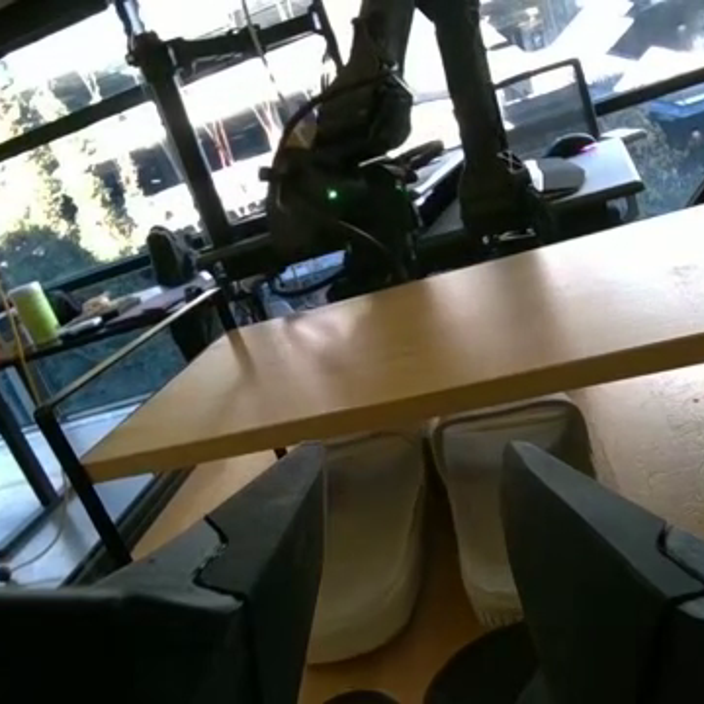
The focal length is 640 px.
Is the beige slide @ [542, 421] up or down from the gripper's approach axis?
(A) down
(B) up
(A)
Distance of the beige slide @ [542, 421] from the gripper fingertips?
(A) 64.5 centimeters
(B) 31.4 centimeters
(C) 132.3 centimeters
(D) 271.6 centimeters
(B)
